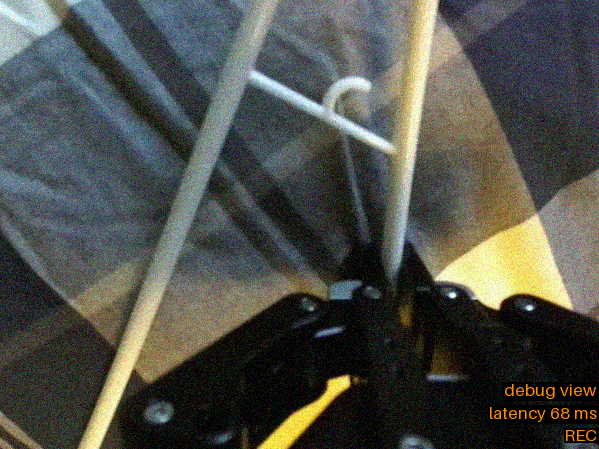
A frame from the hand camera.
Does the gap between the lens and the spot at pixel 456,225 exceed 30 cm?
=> No
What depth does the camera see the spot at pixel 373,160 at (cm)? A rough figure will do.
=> 15 cm
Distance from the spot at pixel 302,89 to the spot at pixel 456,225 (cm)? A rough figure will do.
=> 8 cm
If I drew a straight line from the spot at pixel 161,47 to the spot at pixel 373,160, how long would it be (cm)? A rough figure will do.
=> 8 cm
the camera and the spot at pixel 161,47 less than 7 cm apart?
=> No
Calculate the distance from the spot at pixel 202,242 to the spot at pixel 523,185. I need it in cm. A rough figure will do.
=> 12 cm
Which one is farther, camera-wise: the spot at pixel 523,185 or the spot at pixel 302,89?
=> The spot at pixel 523,185
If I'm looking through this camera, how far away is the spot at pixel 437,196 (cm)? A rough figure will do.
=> 17 cm
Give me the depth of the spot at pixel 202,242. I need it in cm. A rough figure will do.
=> 16 cm
